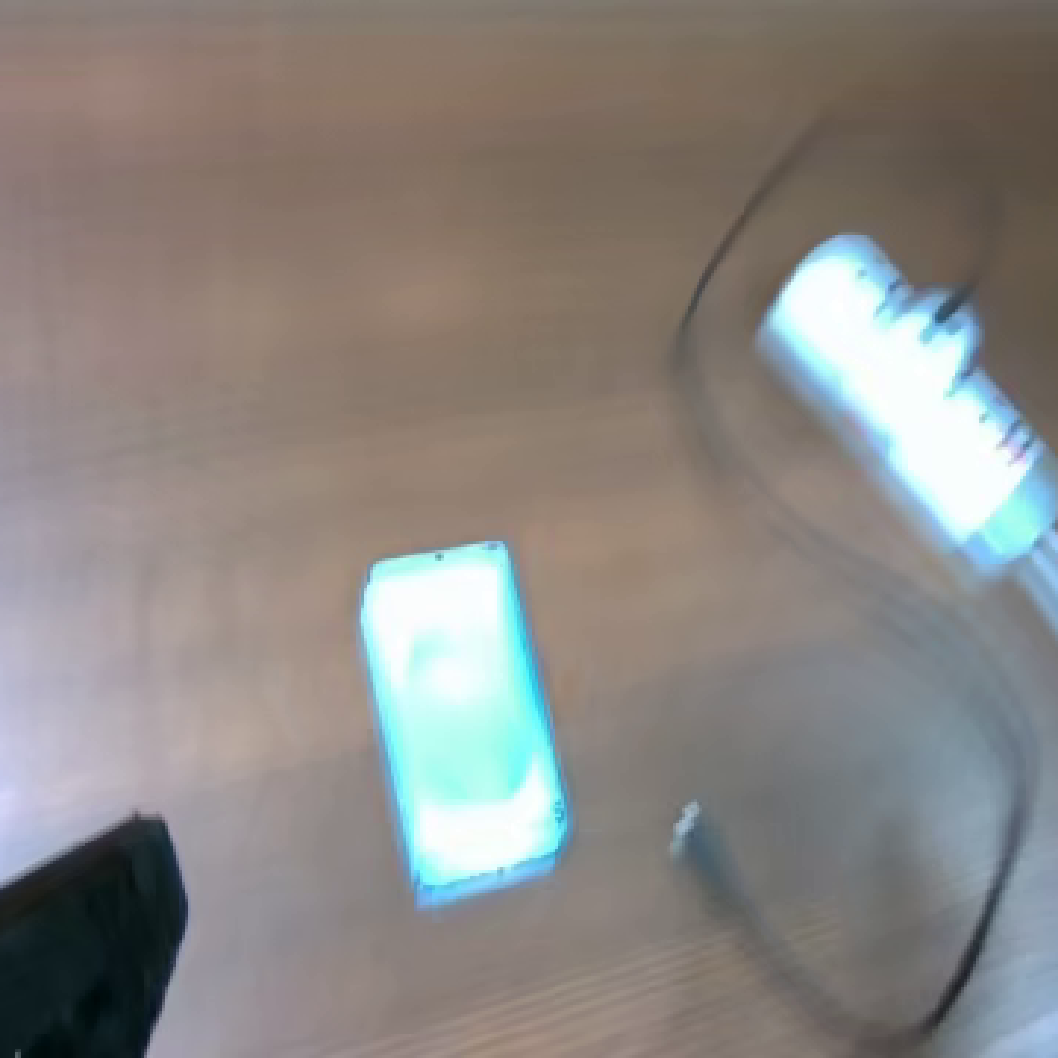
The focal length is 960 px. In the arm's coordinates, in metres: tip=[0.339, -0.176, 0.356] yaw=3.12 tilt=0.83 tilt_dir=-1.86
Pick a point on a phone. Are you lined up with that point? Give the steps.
Phone: pixel (462, 718)
Going straight down, the gripper lands at: (423, 861)
Error right in the picture ≈ 0.013 m
Error up in the picture ≈ 0.063 m
Picture right, in the arm's axes = (cos(yaw), sin(yaw)) = (cos(3.12), sin(3.12)) = (-1.000, 0.022)
Picture up, in the arm's axes = (-sin(yaw), cos(yaw)) = (-0.022, -1.000)
Move = error right × picture right + error up × picture up = 0.013 × (-1.000, 0.022) + 0.063 × (-0.022, -1.000) = (-0.014, -0.063) m
Goal = tip + move = (0.339, -0.176) + (-0.014, -0.063) = (0.325, -0.239) m
Length of the move = √((-0.014)² + (-0.063)²) = 0.065 m
Lined up (within 0.02 m)? 0.065 ≥ 0.02, so no
